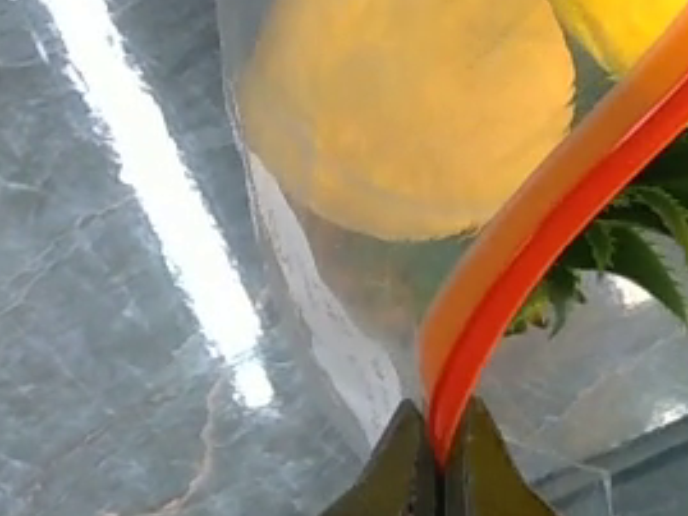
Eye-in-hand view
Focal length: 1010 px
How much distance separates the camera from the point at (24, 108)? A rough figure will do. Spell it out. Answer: Thirty-six centimetres.
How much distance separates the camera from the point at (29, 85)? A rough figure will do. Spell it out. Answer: Thirty-five centimetres.
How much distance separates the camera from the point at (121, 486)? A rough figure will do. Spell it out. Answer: Forty-one centimetres.
